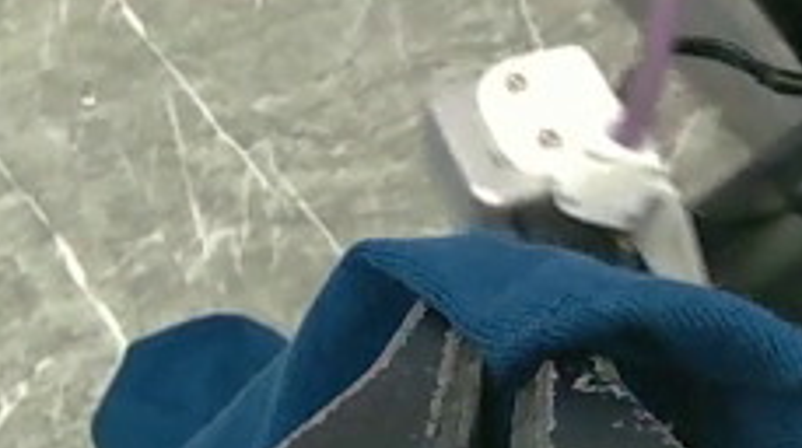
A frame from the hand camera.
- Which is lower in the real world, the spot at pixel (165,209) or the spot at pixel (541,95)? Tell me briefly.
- It's the spot at pixel (165,209).
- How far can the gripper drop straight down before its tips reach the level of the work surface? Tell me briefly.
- The drop is 42.7cm.
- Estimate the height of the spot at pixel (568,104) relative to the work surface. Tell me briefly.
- Its height is 31.3cm.
